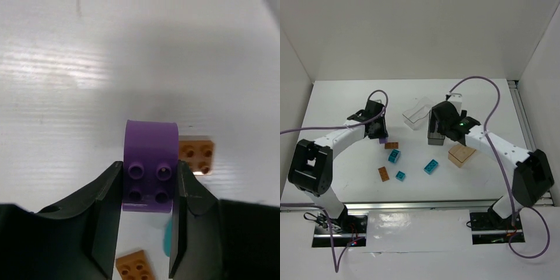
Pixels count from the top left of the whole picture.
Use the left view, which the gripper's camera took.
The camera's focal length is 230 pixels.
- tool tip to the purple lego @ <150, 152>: 2 centimeters
